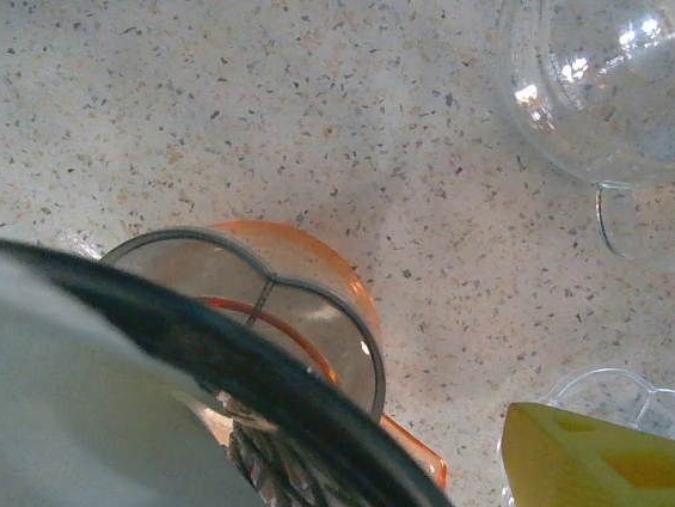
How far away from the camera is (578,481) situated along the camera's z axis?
0.065m

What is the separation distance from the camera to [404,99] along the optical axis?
0.193 meters

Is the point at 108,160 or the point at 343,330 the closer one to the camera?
the point at 343,330

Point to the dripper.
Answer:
[256, 380]

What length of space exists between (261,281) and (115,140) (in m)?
0.126

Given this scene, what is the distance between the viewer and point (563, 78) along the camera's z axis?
0.629 ft

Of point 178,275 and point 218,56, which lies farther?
point 218,56

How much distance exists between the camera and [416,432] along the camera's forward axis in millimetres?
207

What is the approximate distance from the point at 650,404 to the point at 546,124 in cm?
13.2

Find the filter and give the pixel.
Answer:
(53,416)

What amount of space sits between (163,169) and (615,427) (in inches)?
7.08

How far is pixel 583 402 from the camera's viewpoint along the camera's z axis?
0.205m

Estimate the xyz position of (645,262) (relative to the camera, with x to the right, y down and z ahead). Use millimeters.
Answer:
(134, 4, 201)

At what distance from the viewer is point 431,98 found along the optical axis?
0.193 metres

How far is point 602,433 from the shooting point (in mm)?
74

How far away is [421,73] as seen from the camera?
19.2 centimetres

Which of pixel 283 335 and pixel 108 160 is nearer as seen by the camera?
pixel 283 335

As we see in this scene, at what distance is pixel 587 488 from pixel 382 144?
0.154m

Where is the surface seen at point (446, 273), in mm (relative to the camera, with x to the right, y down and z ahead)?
(47, 8, 200)
